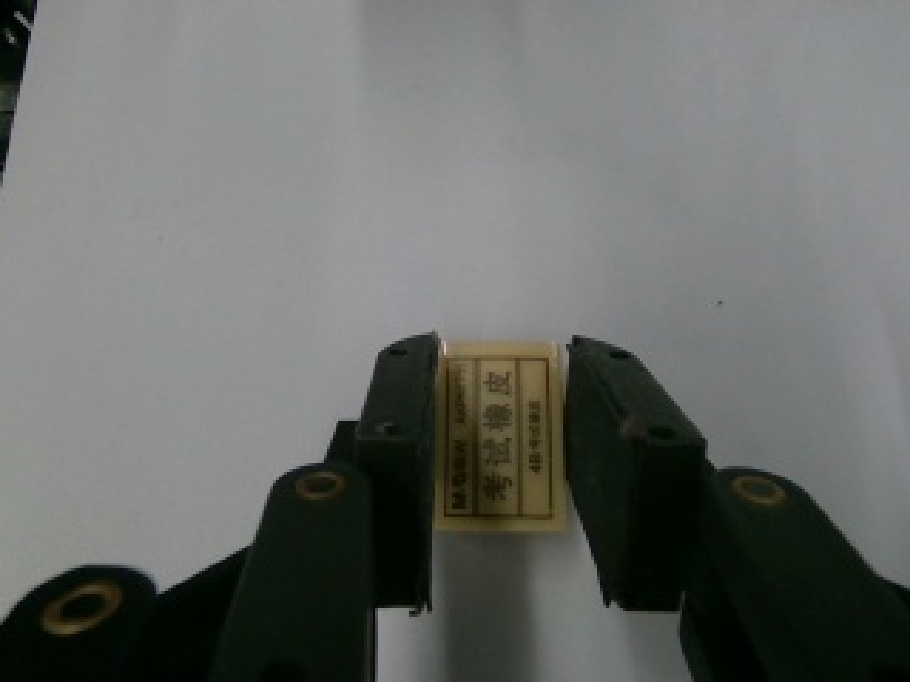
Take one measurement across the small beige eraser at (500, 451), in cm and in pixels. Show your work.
Actual size: about 3.0 cm
Opposite edges: (500, 342), (500, 529)
Size in pixels = 529 - 342 = 187 px
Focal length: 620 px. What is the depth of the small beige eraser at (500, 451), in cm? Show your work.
Distance from the camera = focal length * actual size / size in pixels = 620 * 3.0 / 187 = 9.9 cm
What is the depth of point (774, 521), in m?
0.063
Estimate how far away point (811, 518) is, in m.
0.063
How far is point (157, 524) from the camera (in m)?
0.121
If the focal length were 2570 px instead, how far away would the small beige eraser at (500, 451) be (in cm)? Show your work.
Distance from the camera = focal length * actual size / size in pixels = 2570 * 3.0 / 187 = 41.2 cm
